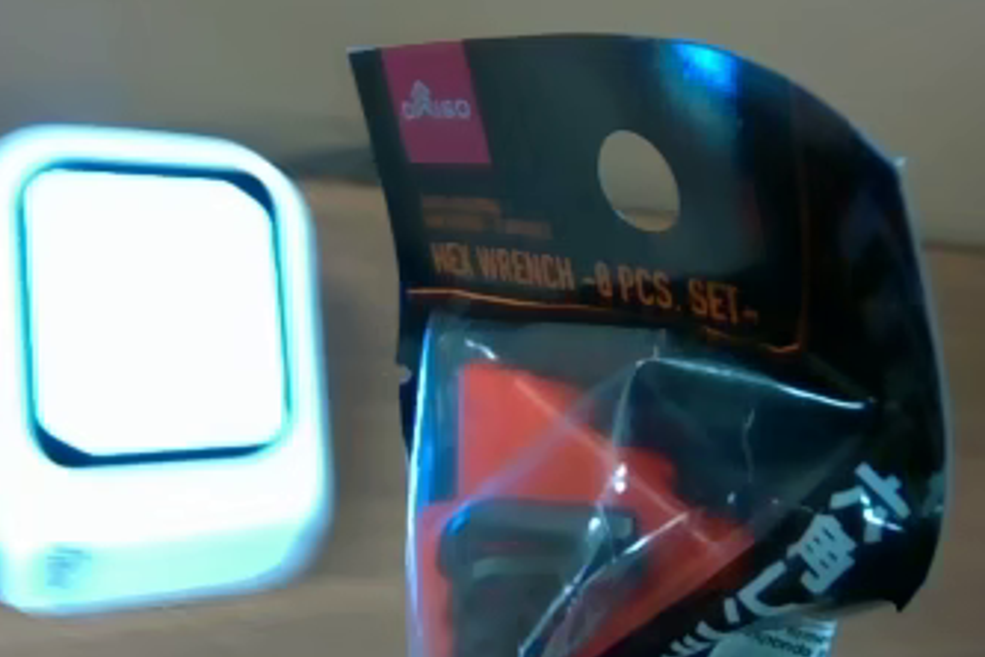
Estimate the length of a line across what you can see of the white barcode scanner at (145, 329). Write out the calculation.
Actual size ≈ 14.2 cm
Opposite edges: (135, 131), (161, 601)
Apparent size = √((161 − 135)² + (601 − 131)²) = 471 px
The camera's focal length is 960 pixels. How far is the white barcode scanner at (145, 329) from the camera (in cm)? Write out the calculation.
Depth = focal length × actual size / apparent size = 960 × 14.2 / 471 = 28.9 cm
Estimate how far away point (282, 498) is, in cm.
27.7
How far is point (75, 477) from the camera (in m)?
0.25
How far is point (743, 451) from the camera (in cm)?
9.8
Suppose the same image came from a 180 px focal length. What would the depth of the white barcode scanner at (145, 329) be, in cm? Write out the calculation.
Depth = focal length × actual size / apparent size = 180 × 14.2 / 471 = 5.4 cm
